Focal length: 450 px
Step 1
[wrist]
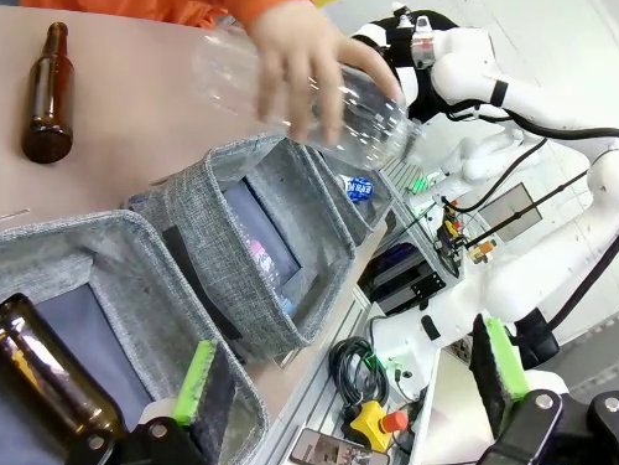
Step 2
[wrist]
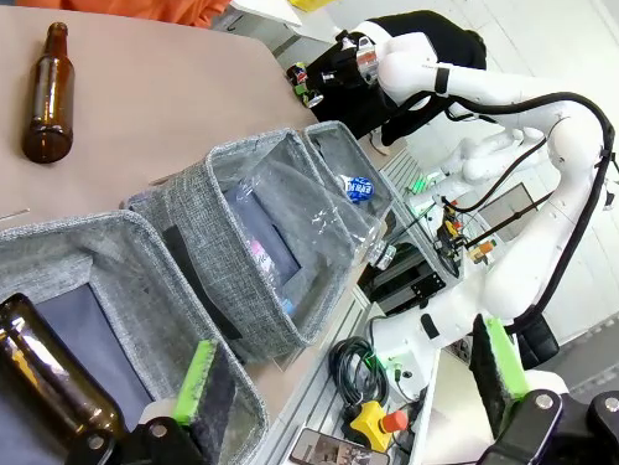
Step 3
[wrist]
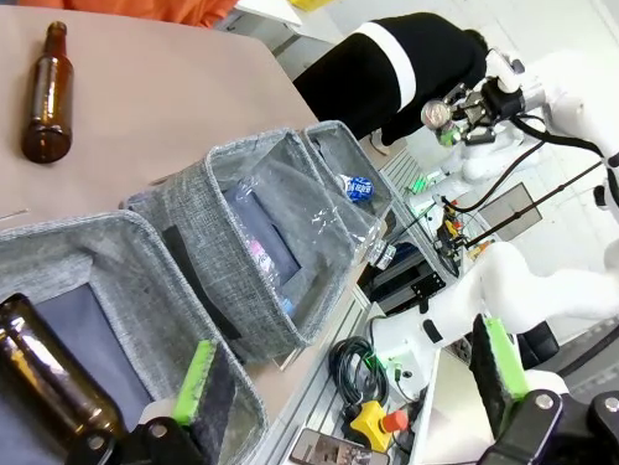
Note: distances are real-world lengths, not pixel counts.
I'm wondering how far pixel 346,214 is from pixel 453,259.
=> 1499 mm
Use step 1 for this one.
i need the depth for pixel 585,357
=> 2879 mm
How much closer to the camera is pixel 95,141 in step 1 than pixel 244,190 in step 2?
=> 190 mm
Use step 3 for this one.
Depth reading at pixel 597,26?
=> 2485 mm
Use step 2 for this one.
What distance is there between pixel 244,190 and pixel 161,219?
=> 238 mm
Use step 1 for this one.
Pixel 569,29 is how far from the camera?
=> 2584 mm
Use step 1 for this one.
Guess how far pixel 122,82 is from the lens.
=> 551 mm
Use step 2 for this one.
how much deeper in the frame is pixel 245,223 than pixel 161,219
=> 188 mm
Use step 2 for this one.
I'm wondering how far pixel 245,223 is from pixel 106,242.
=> 264 mm
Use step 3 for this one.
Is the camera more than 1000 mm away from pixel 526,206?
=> yep
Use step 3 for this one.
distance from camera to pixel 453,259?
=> 2099 mm
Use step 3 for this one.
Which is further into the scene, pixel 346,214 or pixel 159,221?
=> pixel 346,214
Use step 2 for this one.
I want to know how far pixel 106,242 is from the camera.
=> 365 mm
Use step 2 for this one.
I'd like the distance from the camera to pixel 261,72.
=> 985 mm
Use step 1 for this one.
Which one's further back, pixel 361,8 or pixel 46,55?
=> pixel 361,8
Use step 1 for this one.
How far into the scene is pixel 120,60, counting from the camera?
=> 569 mm
